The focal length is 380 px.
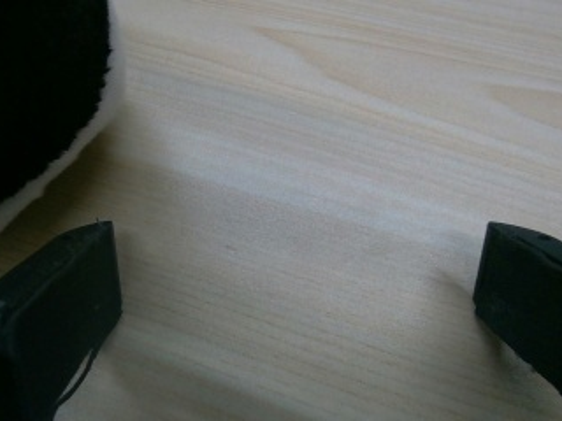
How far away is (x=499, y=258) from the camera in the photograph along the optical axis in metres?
0.079

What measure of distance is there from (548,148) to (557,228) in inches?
1.13

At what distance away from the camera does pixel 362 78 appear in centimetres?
13.5

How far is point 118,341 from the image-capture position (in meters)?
0.092

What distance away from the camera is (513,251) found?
2.95 inches

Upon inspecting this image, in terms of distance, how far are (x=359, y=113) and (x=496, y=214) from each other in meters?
0.052

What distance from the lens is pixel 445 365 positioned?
0.305 ft

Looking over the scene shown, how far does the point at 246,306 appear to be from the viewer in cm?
9.8

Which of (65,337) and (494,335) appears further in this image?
(494,335)

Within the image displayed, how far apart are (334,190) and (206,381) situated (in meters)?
0.062

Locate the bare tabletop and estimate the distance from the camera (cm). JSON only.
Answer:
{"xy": [348, 158], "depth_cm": 12.0}

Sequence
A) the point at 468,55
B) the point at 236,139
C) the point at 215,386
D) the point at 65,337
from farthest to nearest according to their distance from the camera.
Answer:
the point at 468,55, the point at 236,139, the point at 215,386, the point at 65,337

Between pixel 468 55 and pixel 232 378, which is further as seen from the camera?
pixel 468 55

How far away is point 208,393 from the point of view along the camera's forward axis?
8.8 centimetres

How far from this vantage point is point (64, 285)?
0.205 feet

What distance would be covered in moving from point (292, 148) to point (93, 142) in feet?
0.208

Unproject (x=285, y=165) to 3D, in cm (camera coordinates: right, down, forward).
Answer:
(0.1, -1.4, 11.8)

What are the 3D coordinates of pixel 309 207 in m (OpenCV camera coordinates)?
(0.008, -0.001, 0.111)
